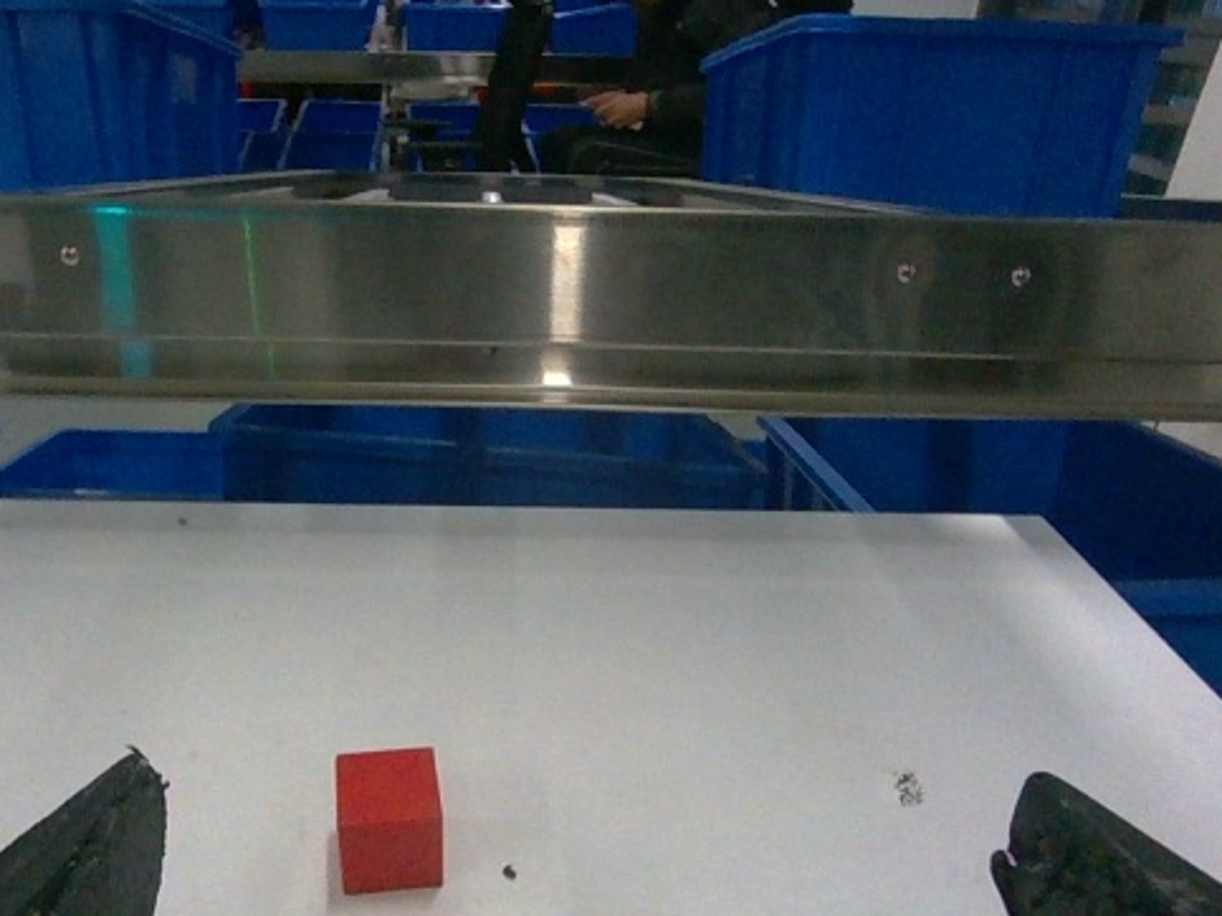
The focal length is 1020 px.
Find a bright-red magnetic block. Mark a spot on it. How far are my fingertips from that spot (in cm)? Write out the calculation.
Where the fingertips would meet: pixel (586, 802), depth ~ 10.1 cm
Bright-red magnetic block: pixel (388, 805), depth ~ 34.2 cm
Forward = object depth - fingertip depth = 34.2 - 10.1 = 24.1 cm
Right of the fingertips ~ -4.5 cm
Down from the fingertips ~ 5.6 cm
Straight-line distance = sqrt(forward**2 + right**2 + down**2) = sqrt(24.1**2 + (-4.5)**2 + 5.6**2) = 25.1 cm
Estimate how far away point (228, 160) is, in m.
1.198
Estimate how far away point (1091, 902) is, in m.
0.086
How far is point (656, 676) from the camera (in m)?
0.465
